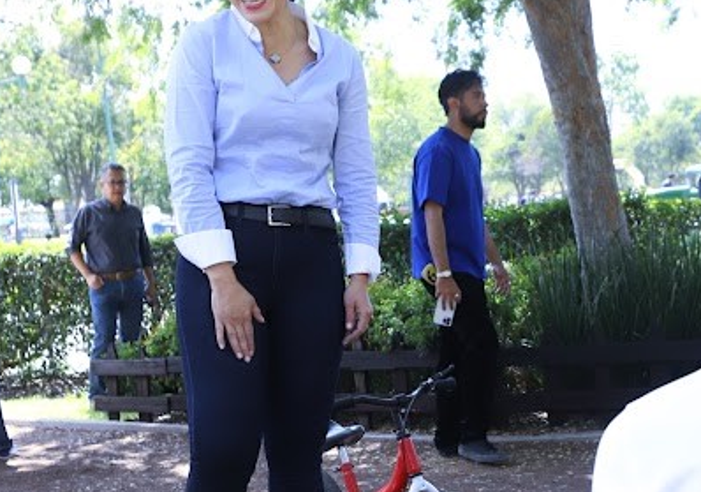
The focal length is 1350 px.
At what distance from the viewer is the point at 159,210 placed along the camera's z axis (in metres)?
71.2

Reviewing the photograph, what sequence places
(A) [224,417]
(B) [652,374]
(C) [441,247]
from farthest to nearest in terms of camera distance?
1. (B) [652,374]
2. (C) [441,247]
3. (A) [224,417]

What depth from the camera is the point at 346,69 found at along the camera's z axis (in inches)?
161

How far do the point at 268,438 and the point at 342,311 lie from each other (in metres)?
0.44

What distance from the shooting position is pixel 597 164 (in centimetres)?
991

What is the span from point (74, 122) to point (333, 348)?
151 feet

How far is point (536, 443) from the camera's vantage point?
7999 mm

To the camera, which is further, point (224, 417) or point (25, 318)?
point (25, 318)

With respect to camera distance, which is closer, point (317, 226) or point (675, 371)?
point (317, 226)

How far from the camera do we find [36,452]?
901 cm

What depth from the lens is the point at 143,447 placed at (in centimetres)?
895

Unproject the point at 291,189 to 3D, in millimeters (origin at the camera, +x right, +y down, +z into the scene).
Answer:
(-169, -159, 3885)

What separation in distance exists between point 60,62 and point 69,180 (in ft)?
47.4

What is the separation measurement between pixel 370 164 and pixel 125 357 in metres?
6.44

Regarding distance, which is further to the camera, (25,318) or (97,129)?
(97,129)

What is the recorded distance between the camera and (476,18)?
13.5m

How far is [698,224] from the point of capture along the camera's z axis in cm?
1307

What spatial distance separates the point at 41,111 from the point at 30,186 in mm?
18199

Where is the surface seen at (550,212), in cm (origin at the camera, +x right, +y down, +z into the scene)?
(201, -33, 1367)

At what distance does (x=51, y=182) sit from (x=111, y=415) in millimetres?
52855

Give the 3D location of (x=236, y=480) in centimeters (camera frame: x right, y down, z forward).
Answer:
(-33, 68, 387)

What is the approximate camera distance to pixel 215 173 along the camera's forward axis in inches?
154

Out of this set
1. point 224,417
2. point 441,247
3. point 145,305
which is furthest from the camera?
point 145,305
